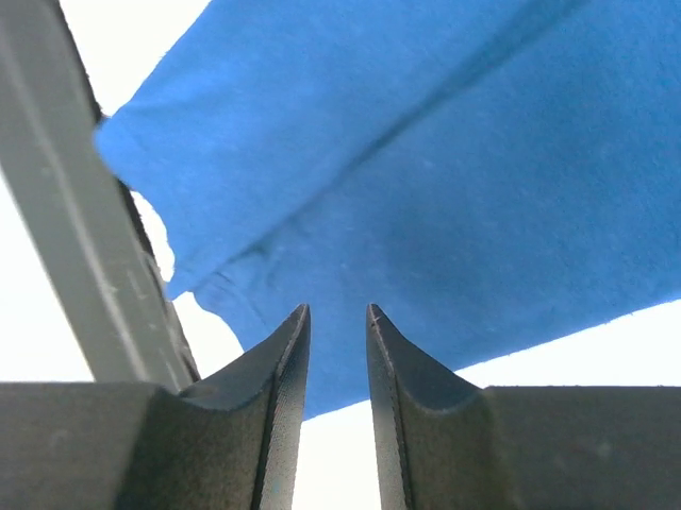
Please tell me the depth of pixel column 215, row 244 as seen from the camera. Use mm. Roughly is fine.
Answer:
Depth: 242mm.
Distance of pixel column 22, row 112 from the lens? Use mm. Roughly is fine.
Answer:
Roughly 282mm from the viewpoint.
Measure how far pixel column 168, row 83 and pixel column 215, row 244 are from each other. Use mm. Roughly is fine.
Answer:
It comes to 89mm.
